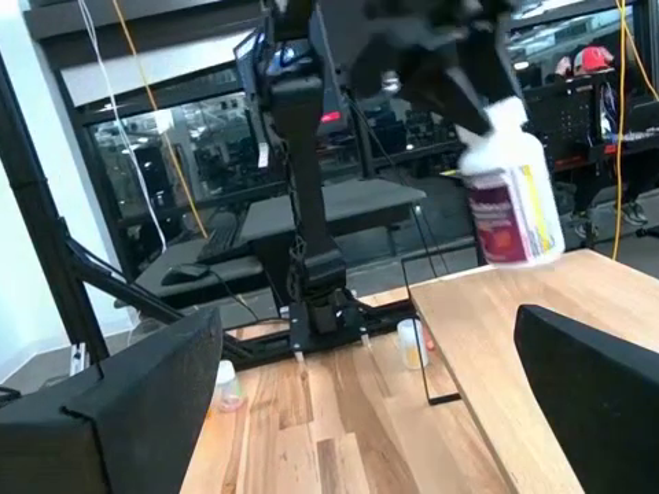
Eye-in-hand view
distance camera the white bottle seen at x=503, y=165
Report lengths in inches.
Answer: It's about 13.9 in away.
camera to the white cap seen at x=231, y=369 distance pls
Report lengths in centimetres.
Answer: It's about 62.3 cm away.
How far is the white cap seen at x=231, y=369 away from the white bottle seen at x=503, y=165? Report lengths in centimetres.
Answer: Close to 45.2 cm.
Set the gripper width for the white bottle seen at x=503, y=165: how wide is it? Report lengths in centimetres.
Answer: Around 6.7 cm, I'd say.
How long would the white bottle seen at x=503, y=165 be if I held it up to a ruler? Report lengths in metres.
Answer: It's 0.134 m long.
